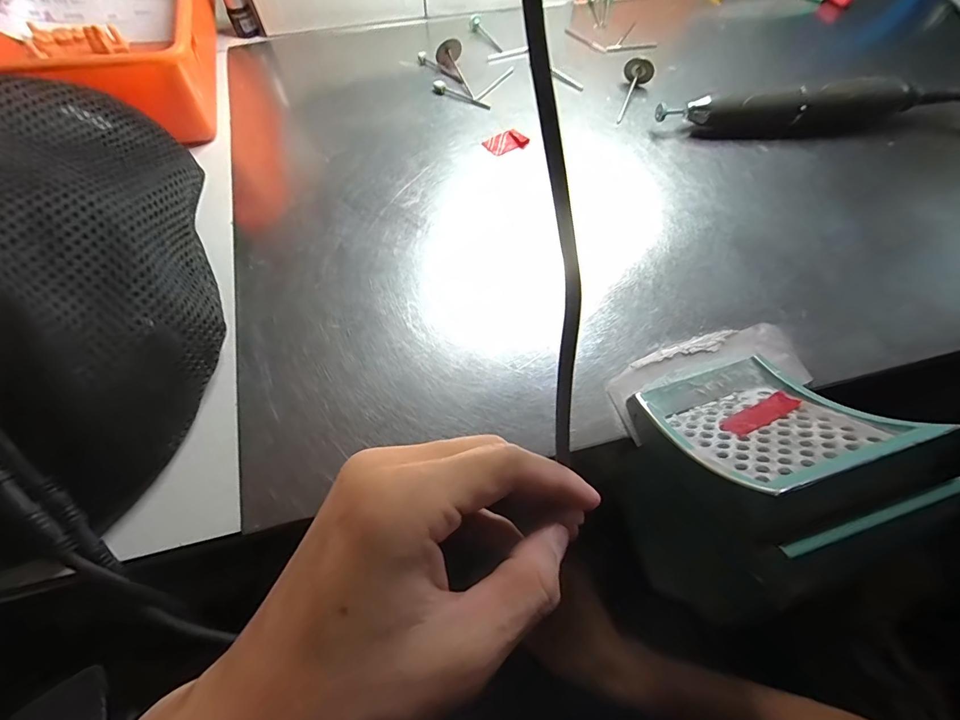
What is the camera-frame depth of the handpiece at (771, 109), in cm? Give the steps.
Edges: (661, 120), (919, 92)
True size across the view ≈ 17.7 cm
Size in pixels = √((919 − 661)² + (120 − 92)²) = 260 px
Focal length ≈ 430 px
Depth = focal length × true size / size in pixels = 430 × 17.7 / 260 = 29.3 cm
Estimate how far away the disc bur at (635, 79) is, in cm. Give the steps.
Edges: (654, 66), (616, 122)
True size across the view ≈ 4.9 cm
Size in pixels = √((654 − 616)² + (122 − 66)²) = 68 px
Depth = focal length × true size / size in pixels = 430 × 4.9 / 68 = 31.0 cm
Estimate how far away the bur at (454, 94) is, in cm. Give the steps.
Edges: (433, 81), (489, 110)
True size across the view ≈ 4.6 cm
Size in pixels = √((489 − 433)² + (110 − 81)²) = 63 px
Depth = focal length × true size / size in pixels = 430 × 4.6 / 63 = 31.4 cm
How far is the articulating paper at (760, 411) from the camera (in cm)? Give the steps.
Edges: (728, 432), (795, 398)
True size across the view ≈ 3.5 cm
Size in pixels = √((795 − 728)² + (432 − 398)²) = 75 px
Depth = focal length × true size / size in pixels = 430 × 3.5 / 75 = 20.1 cm
